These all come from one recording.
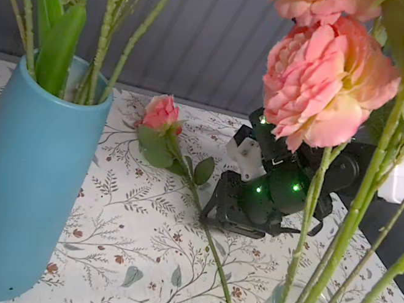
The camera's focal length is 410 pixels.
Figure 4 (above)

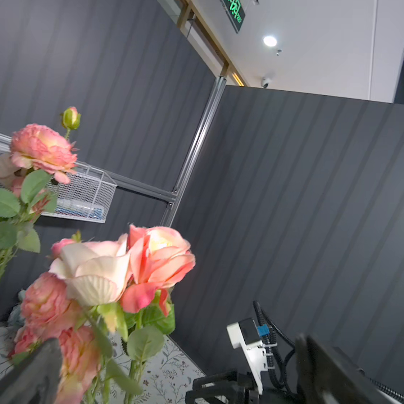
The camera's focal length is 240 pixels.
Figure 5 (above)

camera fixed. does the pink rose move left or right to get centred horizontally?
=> right
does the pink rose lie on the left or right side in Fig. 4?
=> right
